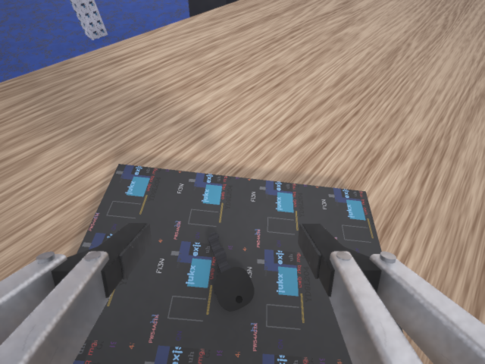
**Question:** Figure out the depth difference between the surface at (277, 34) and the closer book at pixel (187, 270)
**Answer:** about 0.200 m

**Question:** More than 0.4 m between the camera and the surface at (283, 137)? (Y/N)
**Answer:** N

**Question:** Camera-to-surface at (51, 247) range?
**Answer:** about 0.147 m

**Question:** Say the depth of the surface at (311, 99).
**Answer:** about 0.258 m

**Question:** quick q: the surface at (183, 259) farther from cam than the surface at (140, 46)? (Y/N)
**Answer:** N

